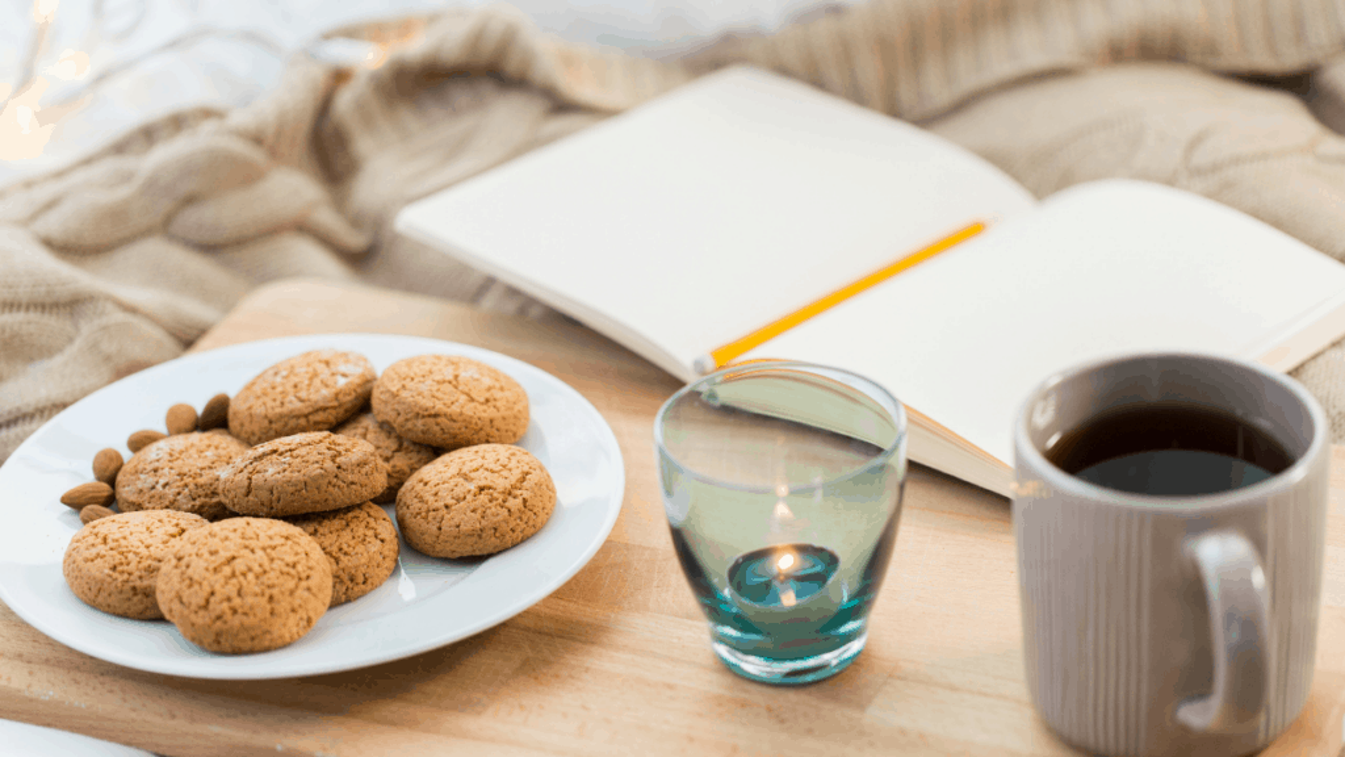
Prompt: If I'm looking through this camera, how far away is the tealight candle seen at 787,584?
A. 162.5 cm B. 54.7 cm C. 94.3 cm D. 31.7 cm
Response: B

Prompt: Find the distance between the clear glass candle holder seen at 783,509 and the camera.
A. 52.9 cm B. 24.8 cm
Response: A

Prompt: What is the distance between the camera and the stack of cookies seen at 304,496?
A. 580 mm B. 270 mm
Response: A

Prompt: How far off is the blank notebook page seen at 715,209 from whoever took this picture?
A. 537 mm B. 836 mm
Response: B

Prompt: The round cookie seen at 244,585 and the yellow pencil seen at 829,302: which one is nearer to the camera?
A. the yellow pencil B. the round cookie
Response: B

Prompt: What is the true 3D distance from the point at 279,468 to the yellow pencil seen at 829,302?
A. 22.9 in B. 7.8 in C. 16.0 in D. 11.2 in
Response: D

